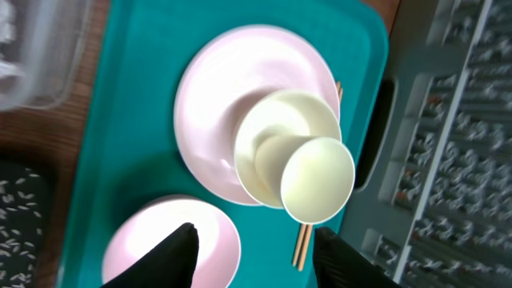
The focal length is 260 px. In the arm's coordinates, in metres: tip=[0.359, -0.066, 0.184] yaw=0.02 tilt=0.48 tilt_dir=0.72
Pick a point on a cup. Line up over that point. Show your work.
Cup: pixel (318, 180)
Where the gripper would land: (189, 153)
Error right in the picture ≈ 0.118 m
Error up in the picture ≈ -0.025 m
Picture right, in the arm's axes = (cos(yaw), sin(yaw)) = (cos(0.02), sin(0.02)) = (1.000, 0.020)
Picture up, in the arm's axes = (-sin(yaw), cos(yaw)) = (-0.020, 1.000)
Move = error right · picture right + error up · picture up = 0.118 · (1.000, 0.020) + (-0.025) · (-0.020, 1.000) = (0.118, -0.023) m
New position = tip + move = (0.359, -0.066) + (0.118, -0.023) = (0.477, -0.089) m
Distance to move = √(0.118² + (-0.023)²) = 0.120 m
Already lined up (within 0.02 m)? 0.120 ≥ 0.02, so no
